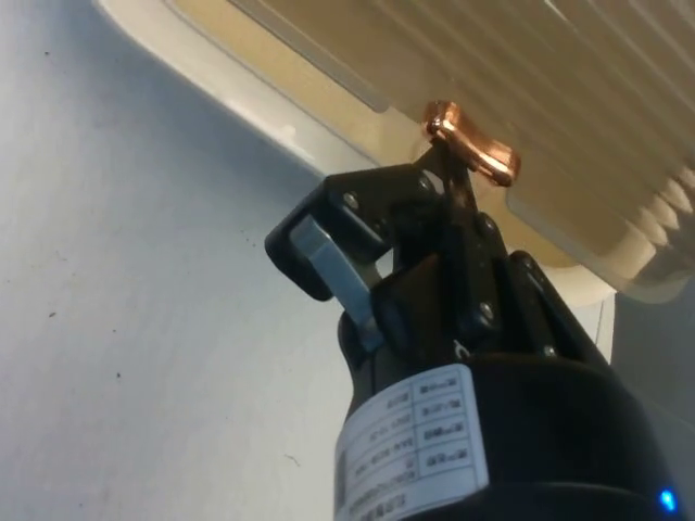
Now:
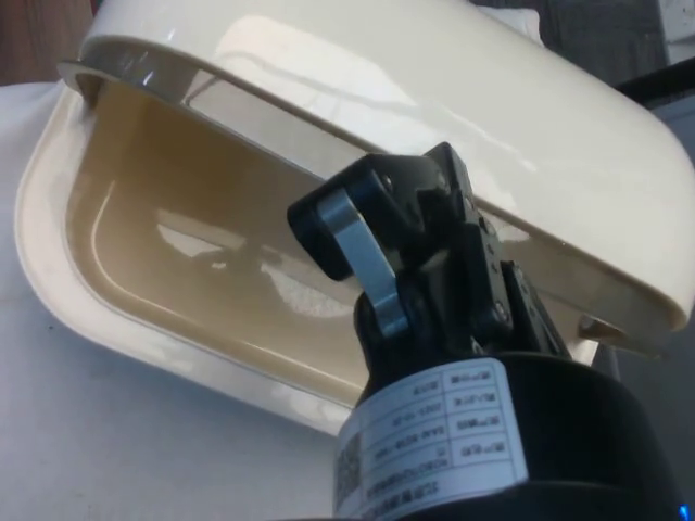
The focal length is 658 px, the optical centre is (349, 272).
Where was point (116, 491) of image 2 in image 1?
[109, 262]
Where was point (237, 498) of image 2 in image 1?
[240, 292]
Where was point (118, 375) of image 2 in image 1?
[124, 130]
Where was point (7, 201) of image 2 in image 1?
out of view
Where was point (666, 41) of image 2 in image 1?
out of view
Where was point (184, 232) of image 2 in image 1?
out of view
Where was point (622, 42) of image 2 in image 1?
out of view
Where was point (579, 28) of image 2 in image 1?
out of view
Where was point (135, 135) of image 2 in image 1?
out of view
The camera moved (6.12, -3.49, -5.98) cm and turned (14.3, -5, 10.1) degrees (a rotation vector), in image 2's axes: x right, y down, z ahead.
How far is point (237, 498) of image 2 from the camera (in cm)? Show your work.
Same point in image 1: (240, 292)
Lens distortion: small
Corrected for the turn = (240, 292) rotated by (-14.3, 5, -10.1) degrees = (315, 474)
Shift in x = 315 - 237 = 78 px
Pixels from centre = 315 - 349 = -34 px
Depth = (focal length * move right - pixels from centre * move ahead) / shift = (658 * 6.12 - (-34) * (-5.98)) / 78 = (4026.96 - 203.32) / 78 = 3823.64 / 78 = 49.0 cm
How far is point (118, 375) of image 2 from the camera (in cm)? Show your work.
Same point in image 1: (124, 130)
Lens distortion: small
Corrected for the turn = (124, 130) rotated by (-14.3, 5, -10.1) degrees = (183, 332)
Shift in x = 183 - 118 = 65 px
Pixels from centre = 183 - 349 = -166 px
Depth = (focal length * move right - pixels from centre * move ahead) / shift = (658 * 6.12 - (-166) * (-5.98)) / 65 = (4026.96 - 992.68) / 65 = 3034.28 / 65 = 46.7 cm
